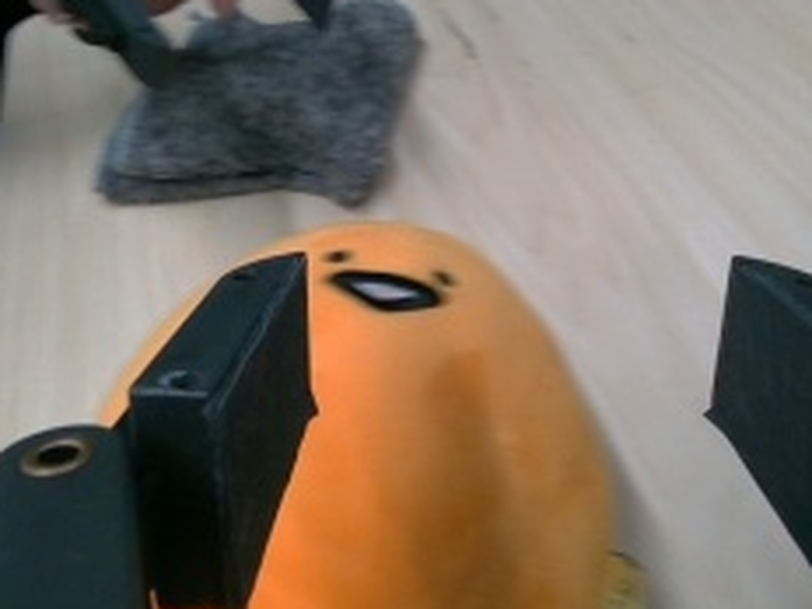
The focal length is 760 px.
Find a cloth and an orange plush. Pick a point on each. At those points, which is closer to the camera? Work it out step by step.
Cloth: at (267, 120), depth ≈ 34.5 cm
Orange plush: at (432, 568), depth ≈ 14.7 cm
Depths: 14.7 < 34.5
Closer to the camera: orange plush
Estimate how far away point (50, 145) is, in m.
0.413
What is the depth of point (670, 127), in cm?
35.8
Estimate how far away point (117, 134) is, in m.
0.366
